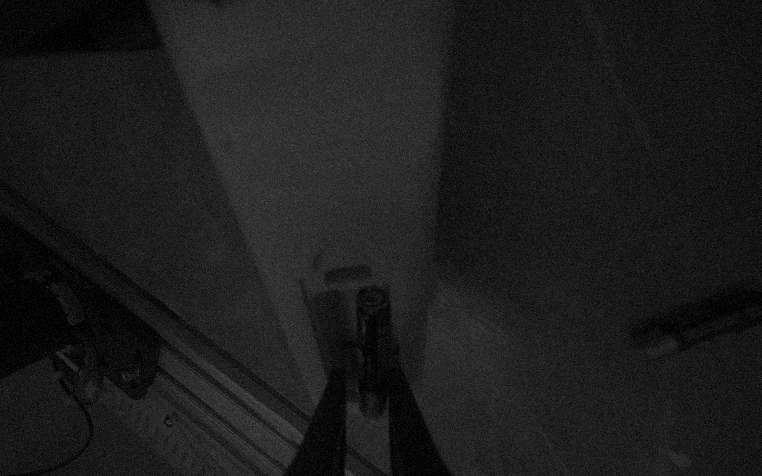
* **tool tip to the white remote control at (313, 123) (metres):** 0.083
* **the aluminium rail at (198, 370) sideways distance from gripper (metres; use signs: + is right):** -0.140
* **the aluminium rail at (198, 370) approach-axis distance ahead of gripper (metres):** 0.087
